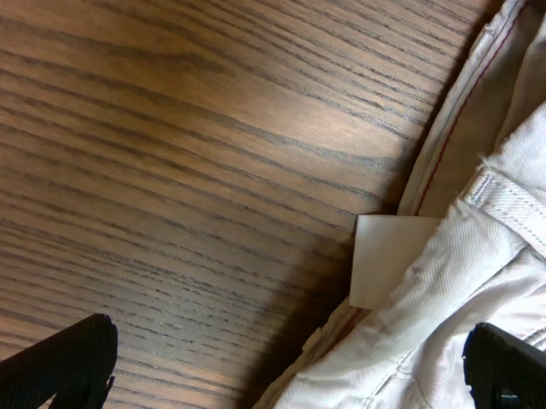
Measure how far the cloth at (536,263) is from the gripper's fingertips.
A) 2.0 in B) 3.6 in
B) 3.6 in
